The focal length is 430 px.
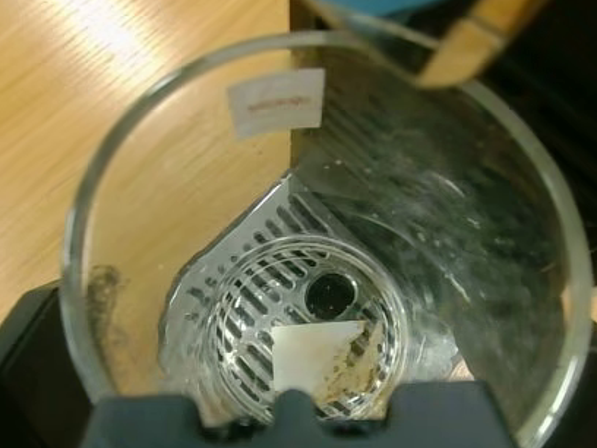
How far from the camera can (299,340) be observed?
13.6 cm

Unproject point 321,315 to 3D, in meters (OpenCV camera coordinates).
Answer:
(0.007, 0.030, 0.139)

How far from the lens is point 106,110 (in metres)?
0.197

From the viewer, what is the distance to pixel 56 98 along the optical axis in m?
0.198

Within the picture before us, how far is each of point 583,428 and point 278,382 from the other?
0.268 feet

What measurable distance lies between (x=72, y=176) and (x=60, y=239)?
0.028 m

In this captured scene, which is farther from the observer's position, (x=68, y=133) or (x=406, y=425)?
(x=68, y=133)

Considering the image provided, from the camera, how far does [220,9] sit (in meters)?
0.221

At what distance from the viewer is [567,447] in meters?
0.076

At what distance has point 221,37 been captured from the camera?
21.5cm

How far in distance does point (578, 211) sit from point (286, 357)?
0.089 metres

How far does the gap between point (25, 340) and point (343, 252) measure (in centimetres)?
9.5

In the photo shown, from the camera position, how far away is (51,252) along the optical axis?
170 millimetres

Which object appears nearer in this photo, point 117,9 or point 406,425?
point 406,425

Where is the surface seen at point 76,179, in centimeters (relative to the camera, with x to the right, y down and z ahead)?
(-9.2, -1.8, 18.3)

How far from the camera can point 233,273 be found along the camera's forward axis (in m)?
0.142

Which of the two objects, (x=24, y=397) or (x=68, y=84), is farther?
(x=68, y=84)
